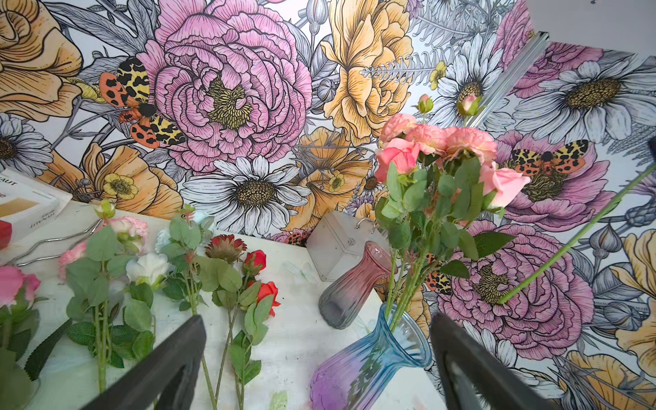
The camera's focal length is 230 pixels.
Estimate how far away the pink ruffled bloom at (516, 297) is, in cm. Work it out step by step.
Physical span ≈ 29.2 cm
Edge pixels: (495, 337), (550, 236)
Apparent span = √((550 − 495)² + (337 − 236)²) = 115 px
Distance from the camera = focal length × physical span ÷ apparent span = 230 × 29.2 ÷ 115 = 58.4 cm
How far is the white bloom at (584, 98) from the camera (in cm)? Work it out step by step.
Physical span ≈ 21.1 cm
Edge pixels: (580, 65), (591, 141)
Apparent span = √((591 − 580)² + (141 − 65)²) = 77 px
Distance from the camera = focal length × physical span ÷ apparent span = 230 × 21.1 ÷ 77 = 63.0 cm
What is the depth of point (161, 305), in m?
0.402
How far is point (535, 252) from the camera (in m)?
0.614
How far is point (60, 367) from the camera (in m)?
0.282
